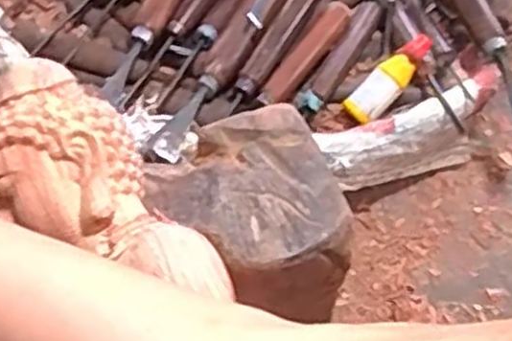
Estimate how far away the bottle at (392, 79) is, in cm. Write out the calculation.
Opposite edges: (429, 37), (352, 119)
Physical span ≈ 7.9 cm
Span in the image = sqrt((429 - 352)^2 + (119 - 37)^2) = 112 px
Focal length ≈ 740 px
Distance from the camera = focal length * physical span / span in the image = 740 * 7.9 / 112 = 52.2 cm
